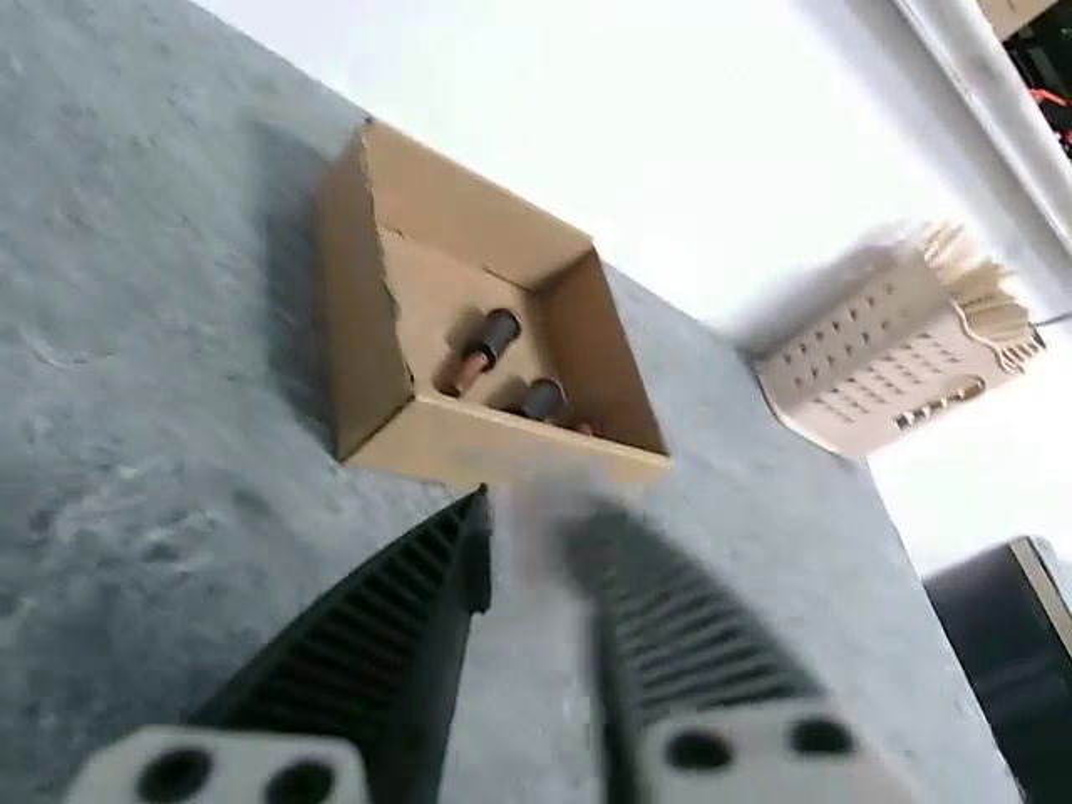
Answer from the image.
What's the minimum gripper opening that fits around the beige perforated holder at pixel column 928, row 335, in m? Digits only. 0.211
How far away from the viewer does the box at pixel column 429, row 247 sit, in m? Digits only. 0.403
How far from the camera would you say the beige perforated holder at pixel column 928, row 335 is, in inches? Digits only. 23.8
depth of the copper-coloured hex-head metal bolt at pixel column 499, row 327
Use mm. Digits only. 377
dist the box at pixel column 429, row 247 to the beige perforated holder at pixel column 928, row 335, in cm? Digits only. 42.1
